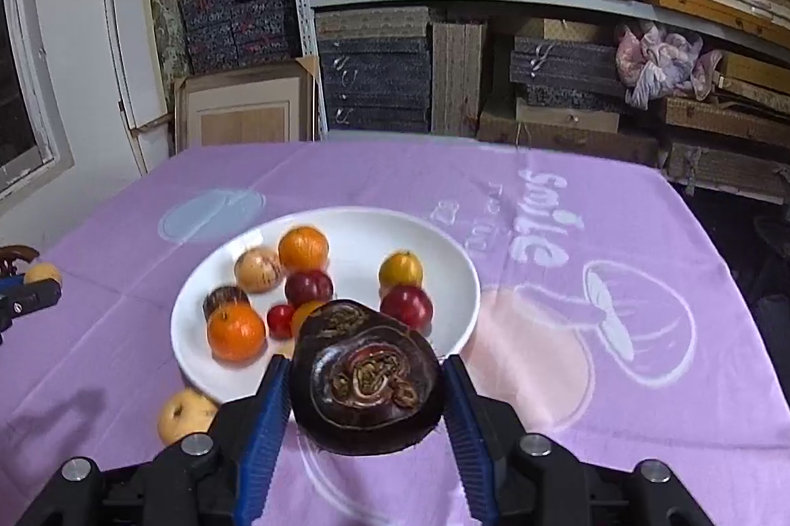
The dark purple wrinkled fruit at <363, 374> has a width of 4.2 cm.
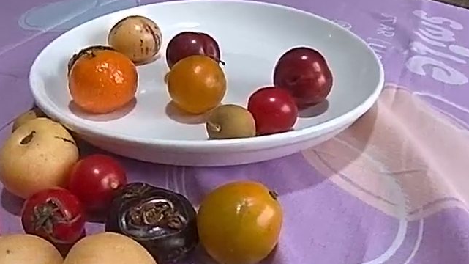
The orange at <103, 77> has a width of 4.6 cm.
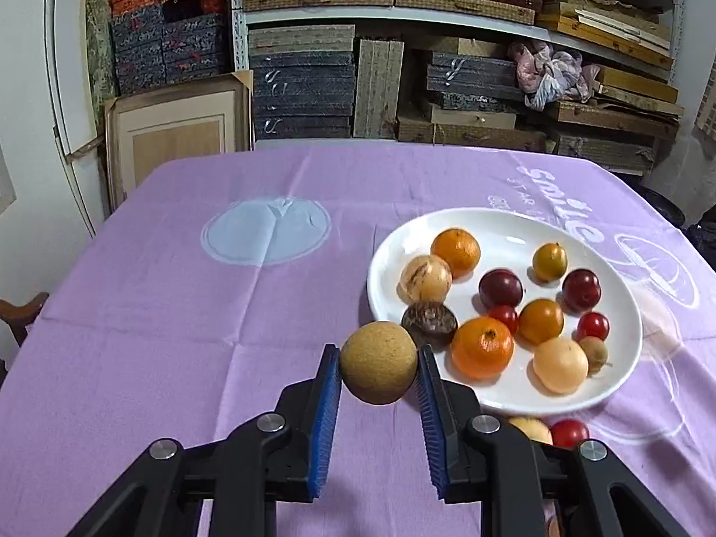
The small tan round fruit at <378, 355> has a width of 2.5 cm.
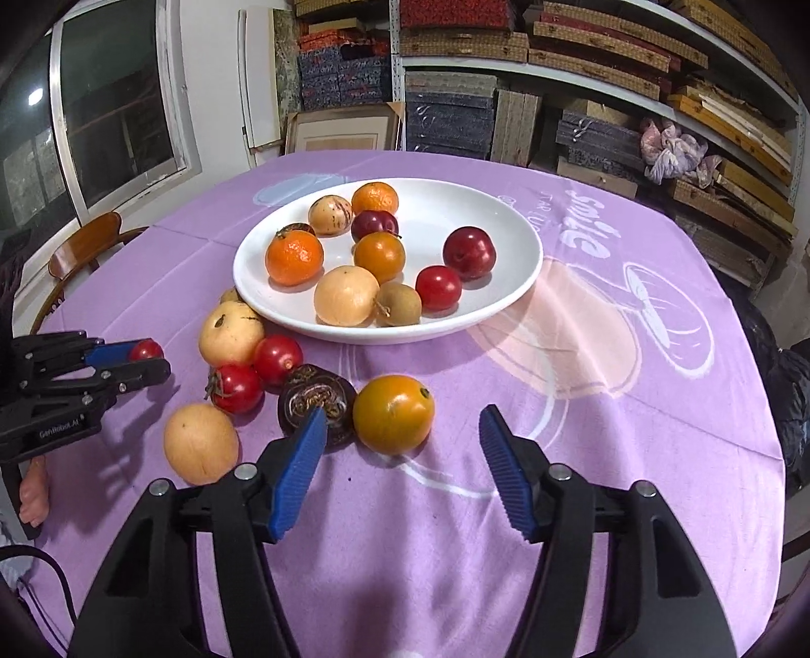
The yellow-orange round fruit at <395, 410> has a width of 3.6 cm.
